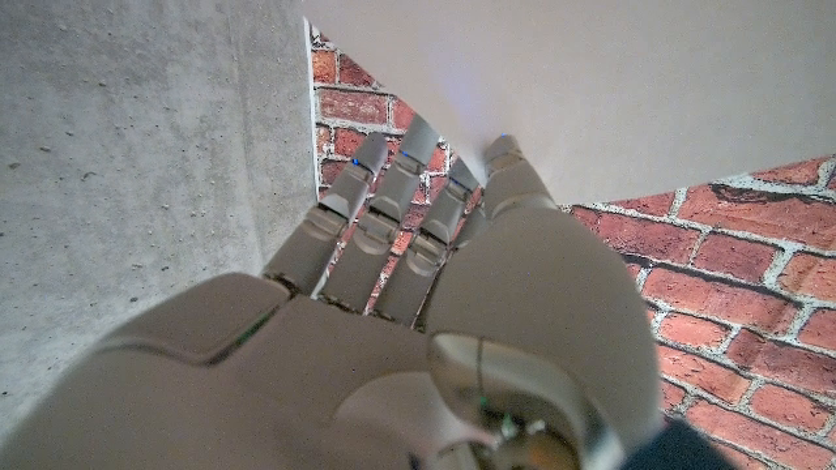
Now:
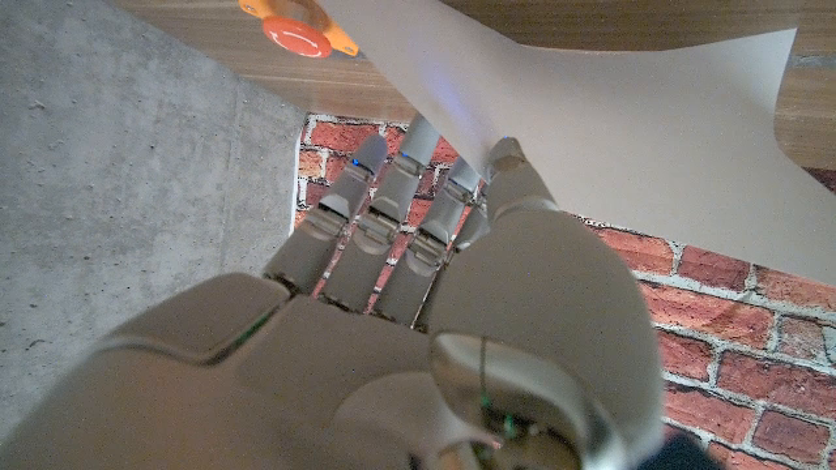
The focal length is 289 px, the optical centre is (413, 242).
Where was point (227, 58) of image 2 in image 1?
out of view
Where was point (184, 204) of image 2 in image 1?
[186, 27]
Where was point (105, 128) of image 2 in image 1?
out of view
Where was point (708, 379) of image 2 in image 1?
[817, 182]
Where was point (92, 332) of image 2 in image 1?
[137, 170]
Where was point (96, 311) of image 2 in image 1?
[133, 148]
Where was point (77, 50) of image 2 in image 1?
out of view
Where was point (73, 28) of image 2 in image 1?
out of view
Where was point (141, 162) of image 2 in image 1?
out of view
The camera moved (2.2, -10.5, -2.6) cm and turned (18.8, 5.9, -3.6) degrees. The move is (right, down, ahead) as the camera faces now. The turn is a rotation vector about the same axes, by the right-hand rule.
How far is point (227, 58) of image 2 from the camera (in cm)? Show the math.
Same point in image 1: out of view, so can't triangulate
Depth ≈ 45.2 cm
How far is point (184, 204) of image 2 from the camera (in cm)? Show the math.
Same point in image 1: (186, 27)
Lens distortion: small, but non-square pixels can throw off triangulation
Depth ≈ 48.4 cm
